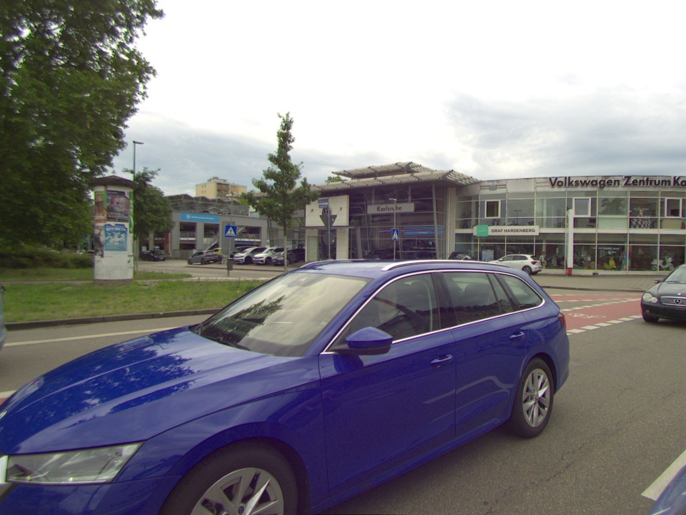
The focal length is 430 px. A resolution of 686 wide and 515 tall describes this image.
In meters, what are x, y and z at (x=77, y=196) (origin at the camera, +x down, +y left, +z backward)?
(-3.36, 15.16, -24.97)

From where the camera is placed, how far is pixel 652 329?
28.3 feet

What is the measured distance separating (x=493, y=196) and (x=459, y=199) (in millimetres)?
2794

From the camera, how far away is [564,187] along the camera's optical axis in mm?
31914

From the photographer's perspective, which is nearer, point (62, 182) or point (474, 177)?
point (62, 182)

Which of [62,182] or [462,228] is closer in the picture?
[62,182]

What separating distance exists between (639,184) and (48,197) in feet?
126

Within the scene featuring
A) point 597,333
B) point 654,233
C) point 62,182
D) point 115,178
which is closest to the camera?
point 597,333

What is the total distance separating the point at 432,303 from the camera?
4310 millimetres

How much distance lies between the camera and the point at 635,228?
3081 centimetres

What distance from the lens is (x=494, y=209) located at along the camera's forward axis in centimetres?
3907

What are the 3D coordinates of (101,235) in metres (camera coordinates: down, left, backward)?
(-0.83, 9.39, -16.95)

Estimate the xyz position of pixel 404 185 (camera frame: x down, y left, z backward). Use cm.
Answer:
(-599, -538, -3653)

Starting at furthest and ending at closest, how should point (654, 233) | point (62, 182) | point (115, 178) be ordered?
1. point (654, 233)
2. point (62, 182)
3. point (115, 178)

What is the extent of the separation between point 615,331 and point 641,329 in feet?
1.97

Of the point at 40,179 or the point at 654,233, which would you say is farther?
the point at 654,233

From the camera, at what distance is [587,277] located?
27961 millimetres

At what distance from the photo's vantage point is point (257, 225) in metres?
79.4

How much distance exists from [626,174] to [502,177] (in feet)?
28.5

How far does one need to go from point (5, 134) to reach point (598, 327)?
1071 inches

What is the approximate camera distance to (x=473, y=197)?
36.2 metres

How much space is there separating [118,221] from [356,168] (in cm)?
3273

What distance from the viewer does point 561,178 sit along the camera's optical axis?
32.0 m
